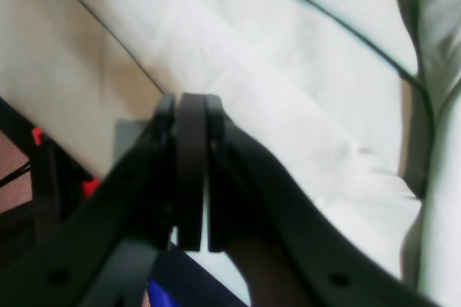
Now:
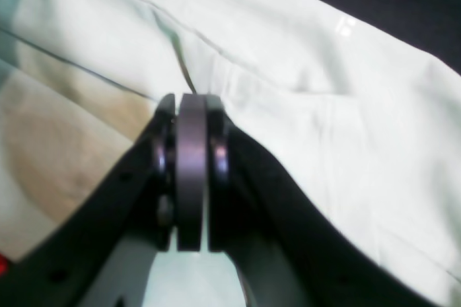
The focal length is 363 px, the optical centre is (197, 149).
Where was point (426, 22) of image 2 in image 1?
out of view
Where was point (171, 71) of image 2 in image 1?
out of view
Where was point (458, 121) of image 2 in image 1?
out of view
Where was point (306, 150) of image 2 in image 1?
out of view
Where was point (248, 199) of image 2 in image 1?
on the gripper
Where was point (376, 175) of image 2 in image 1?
out of view
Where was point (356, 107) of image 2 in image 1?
out of view
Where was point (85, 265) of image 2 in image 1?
on the gripper
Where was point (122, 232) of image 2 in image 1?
on the gripper
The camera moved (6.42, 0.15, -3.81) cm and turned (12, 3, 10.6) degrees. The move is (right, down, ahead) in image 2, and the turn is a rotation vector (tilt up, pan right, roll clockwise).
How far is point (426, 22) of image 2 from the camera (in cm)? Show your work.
In image 1: out of view, so can't triangulate
Depth by eye ~ 18.3 cm
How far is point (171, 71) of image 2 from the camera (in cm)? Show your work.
In image 1: out of view, so can't triangulate
Depth by eye ~ 19.6 cm
